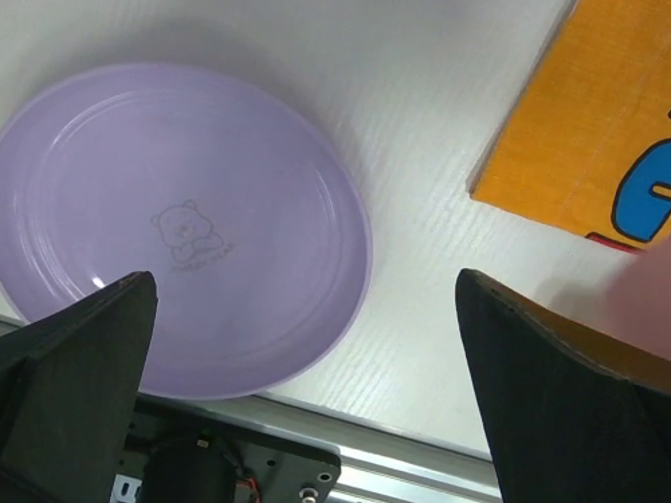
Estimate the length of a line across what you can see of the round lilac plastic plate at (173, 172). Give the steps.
Actual size: about 19.7 cm
Opposite edges: (10, 122), (346, 329)
Size in pixels = sqrt((346 - 10)^2 + (329 - 122)^2) = 395 px
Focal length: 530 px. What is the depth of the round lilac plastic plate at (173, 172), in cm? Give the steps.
Depth = focal length * actual size / size in pixels = 530 * 19.7 / 395 = 26.4 cm
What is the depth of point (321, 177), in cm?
26.7
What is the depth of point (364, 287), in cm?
27.2
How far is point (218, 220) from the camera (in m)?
0.285
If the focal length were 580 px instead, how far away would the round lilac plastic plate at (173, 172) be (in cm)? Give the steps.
Depth = focal length * actual size / size in pixels = 580 * 19.7 / 395 = 28.9 cm
